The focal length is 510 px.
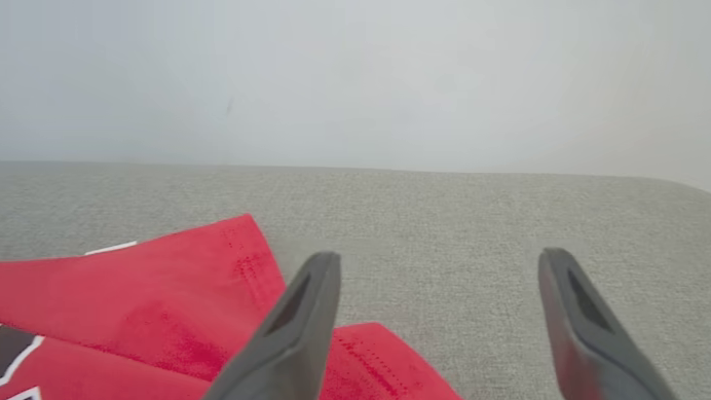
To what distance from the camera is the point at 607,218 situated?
336mm

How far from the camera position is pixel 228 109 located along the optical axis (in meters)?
0.572

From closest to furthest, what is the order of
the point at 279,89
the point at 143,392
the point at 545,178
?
the point at 143,392
the point at 545,178
the point at 279,89

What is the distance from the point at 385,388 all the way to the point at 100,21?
50.3 centimetres

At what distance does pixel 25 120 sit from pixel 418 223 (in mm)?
479

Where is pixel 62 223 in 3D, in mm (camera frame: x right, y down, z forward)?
(-173, 16, 337)

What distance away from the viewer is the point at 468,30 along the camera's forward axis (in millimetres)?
507

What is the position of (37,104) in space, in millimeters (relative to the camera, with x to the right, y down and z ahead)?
(-321, -96, 592)

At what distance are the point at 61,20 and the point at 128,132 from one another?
0.381 ft

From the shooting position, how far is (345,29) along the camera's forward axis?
1.715 ft

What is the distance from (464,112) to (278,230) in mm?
297

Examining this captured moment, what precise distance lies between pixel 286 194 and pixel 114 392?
0.201 m

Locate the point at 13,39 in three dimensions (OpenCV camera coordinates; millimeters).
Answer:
(-327, -154, 566)

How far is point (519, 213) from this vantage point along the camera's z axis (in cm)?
34.2

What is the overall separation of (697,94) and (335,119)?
398 mm

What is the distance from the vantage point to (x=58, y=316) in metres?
0.241

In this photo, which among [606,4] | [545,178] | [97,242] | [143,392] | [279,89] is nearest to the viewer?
[143,392]

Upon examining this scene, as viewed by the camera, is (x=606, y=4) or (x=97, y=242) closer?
(x=97, y=242)

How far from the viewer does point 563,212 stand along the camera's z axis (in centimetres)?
34.3

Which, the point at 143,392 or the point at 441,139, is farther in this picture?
the point at 441,139

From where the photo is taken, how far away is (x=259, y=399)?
0.247 feet

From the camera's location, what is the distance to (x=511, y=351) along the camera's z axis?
22.3cm

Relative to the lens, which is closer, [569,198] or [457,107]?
[569,198]
